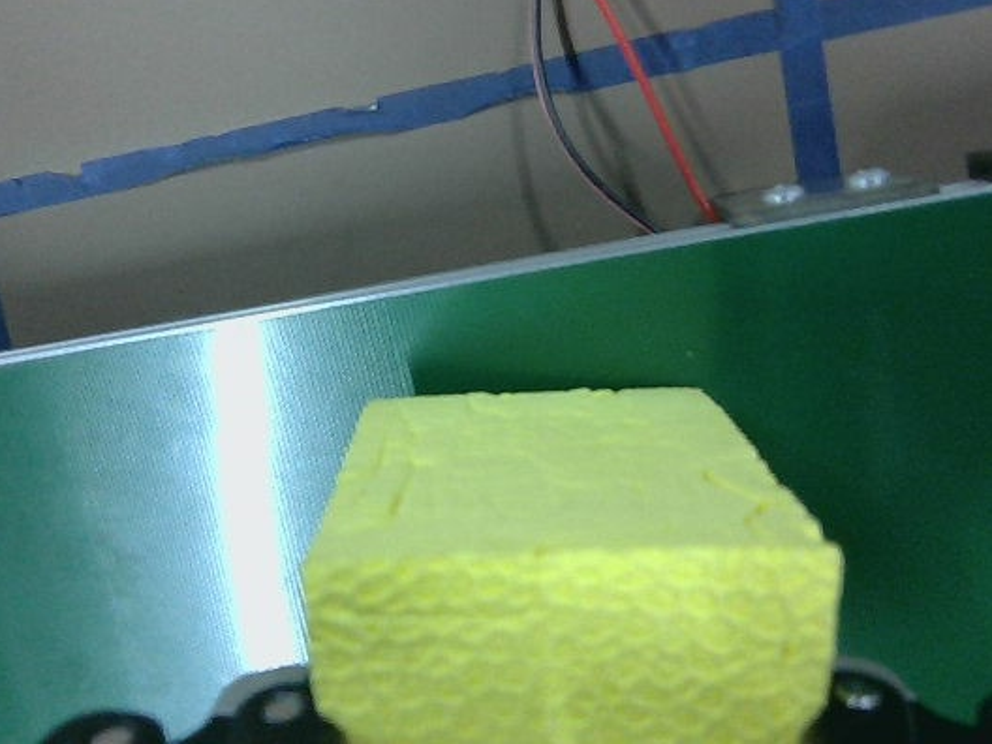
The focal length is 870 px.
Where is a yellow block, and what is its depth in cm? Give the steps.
Pixel: (575, 566)
Edge pixels: (305, 566), (840, 566)
Apparent size = 840 - 305 = 535 px
Actual size ≈ 6.5 cm
Depth = focal length · actual size / apparent size = 870 · 6.5 / 535 = 10.6 cm
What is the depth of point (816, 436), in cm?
15.4
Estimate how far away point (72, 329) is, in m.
0.256
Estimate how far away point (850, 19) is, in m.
0.206
